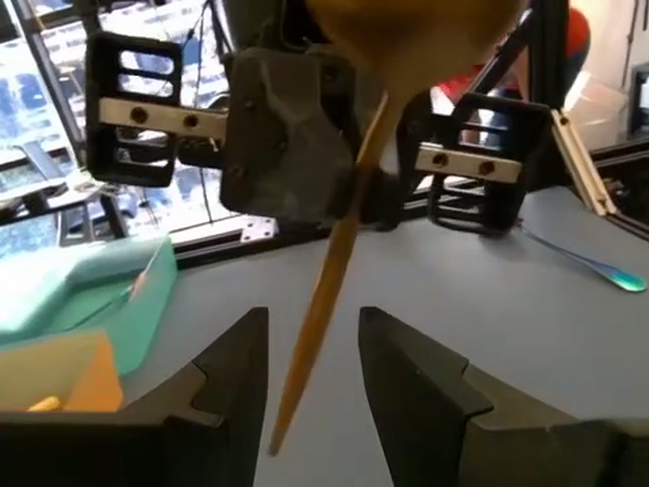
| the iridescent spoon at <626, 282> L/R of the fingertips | right |
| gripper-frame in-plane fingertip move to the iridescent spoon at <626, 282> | right by 311 millimeters, then down by 108 millimeters |
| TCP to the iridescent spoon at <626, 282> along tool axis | 264 millimeters |
